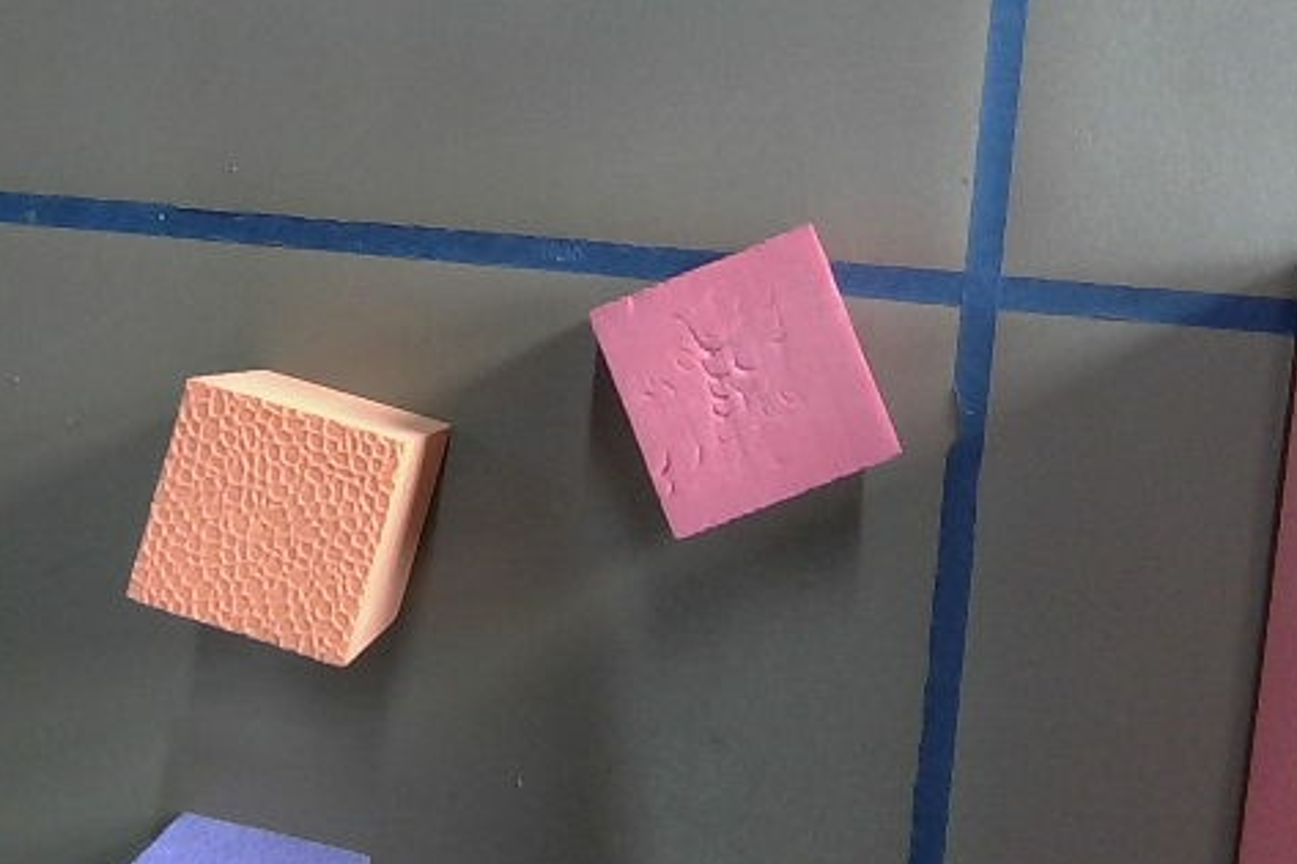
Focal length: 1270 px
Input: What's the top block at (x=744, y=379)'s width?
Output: 5.9 centimetres
